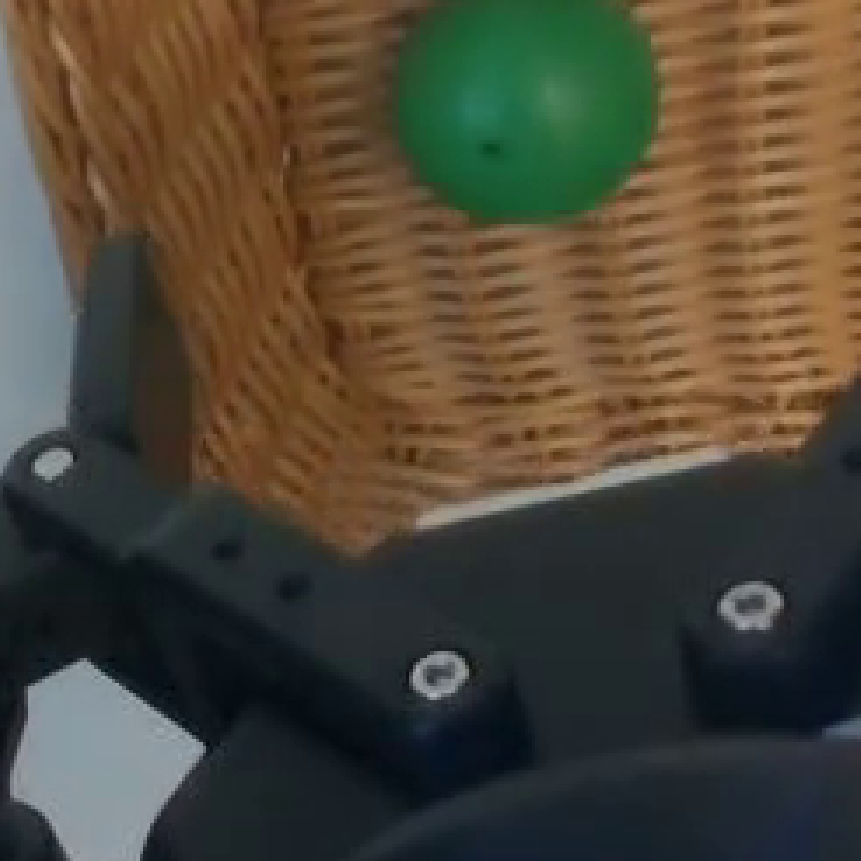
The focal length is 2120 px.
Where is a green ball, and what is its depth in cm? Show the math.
Pixel: (526, 68)
Endpoints: (397, 94), (656, 94)
Span in pixels = 656 - 397 = 259 px
Actual span ≈ 4.4 cm
Depth = focal length × actual span / span in pixels = 2120 × 4.4 / 259 = 36.0 cm
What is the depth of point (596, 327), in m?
0.412
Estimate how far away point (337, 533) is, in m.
0.427
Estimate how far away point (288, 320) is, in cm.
41.0
